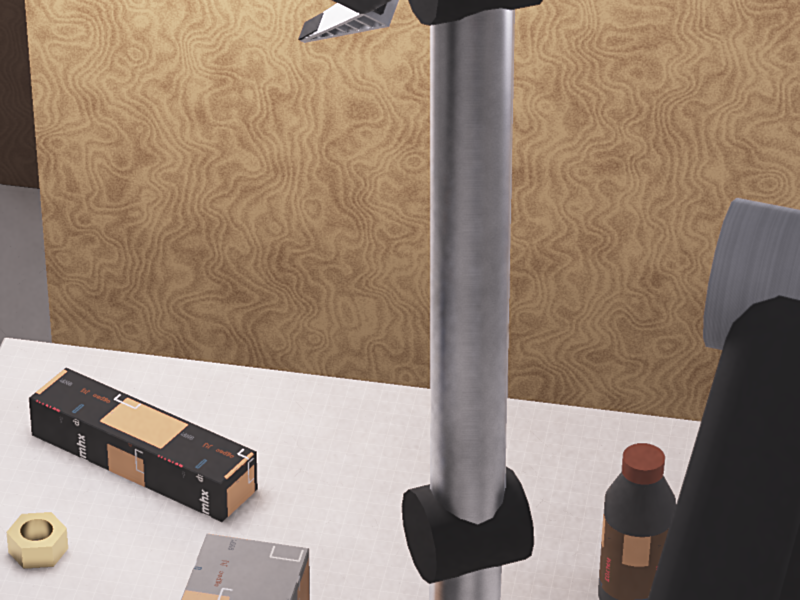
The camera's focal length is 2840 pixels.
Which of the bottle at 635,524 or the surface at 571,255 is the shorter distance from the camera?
The bottle at 635,524
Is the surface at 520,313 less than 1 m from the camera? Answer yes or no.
No
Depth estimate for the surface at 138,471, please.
Approximately 2.15 m
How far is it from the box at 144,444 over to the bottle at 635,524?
Approximately 0.39 m
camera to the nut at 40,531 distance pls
Approximately 2.10 m
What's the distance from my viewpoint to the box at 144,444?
Approximately 2.14 m
